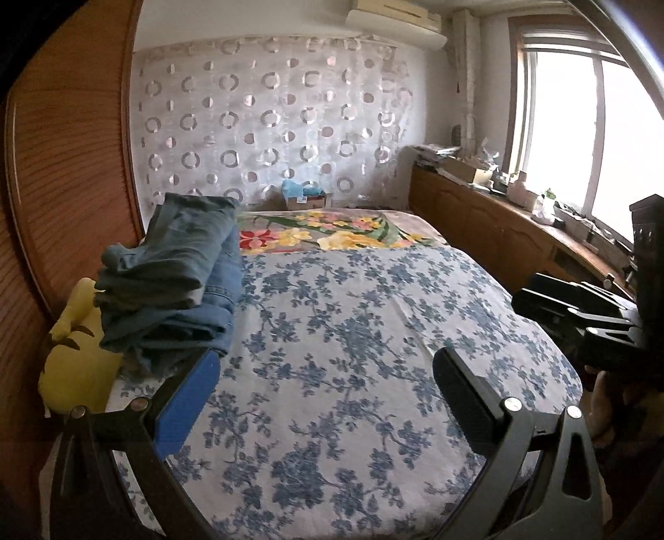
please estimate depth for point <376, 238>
1.17 metres

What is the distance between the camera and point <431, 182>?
1.82 metres

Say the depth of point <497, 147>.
1.45 metres

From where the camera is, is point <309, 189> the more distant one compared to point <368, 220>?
yes

